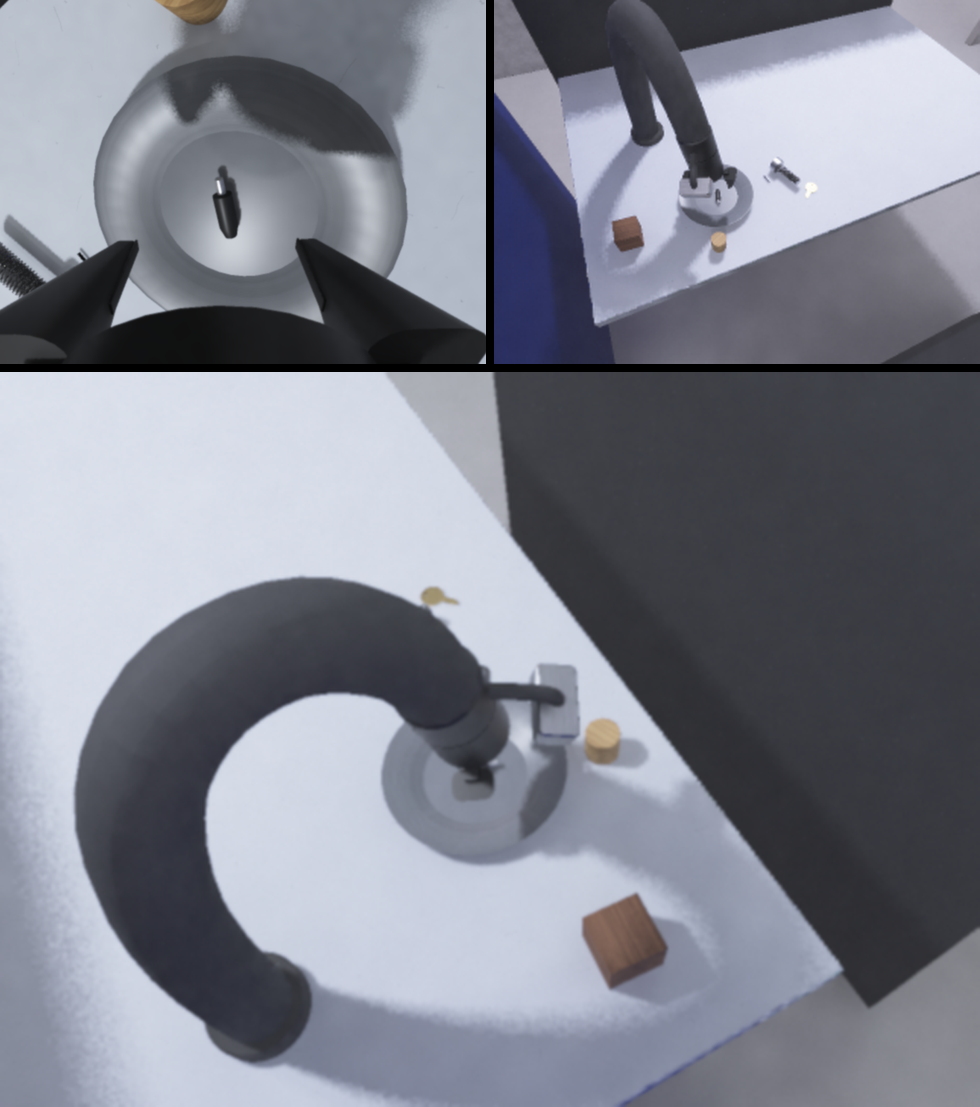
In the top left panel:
Query: Estimate the straight-line distance from the gripper tips to the bolt at 8,269. Round it.
Result: 20 cm
Query: Quick one: depth of the plug? Round it.
Result: 15 cm
